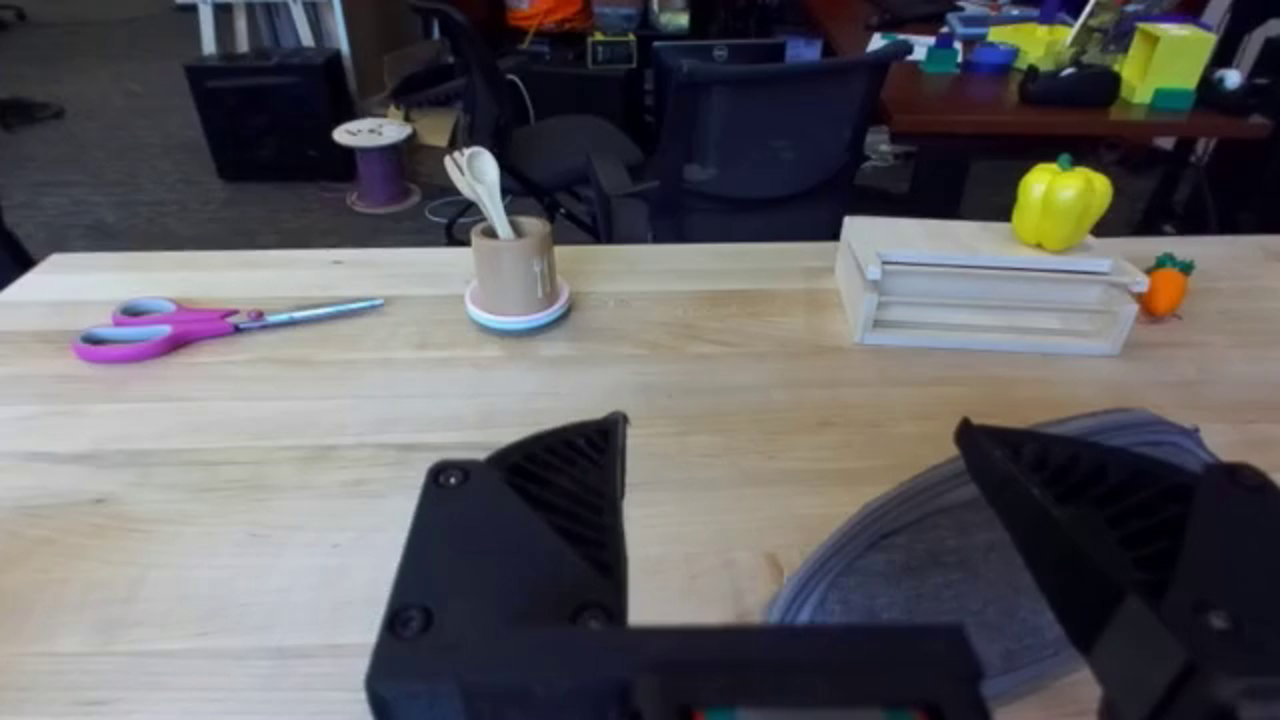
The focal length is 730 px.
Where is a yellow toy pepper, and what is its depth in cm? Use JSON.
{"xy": [1065, 193], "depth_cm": 49.6}
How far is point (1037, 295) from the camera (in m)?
0.51
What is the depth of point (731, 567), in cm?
34.7
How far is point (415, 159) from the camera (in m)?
2.54
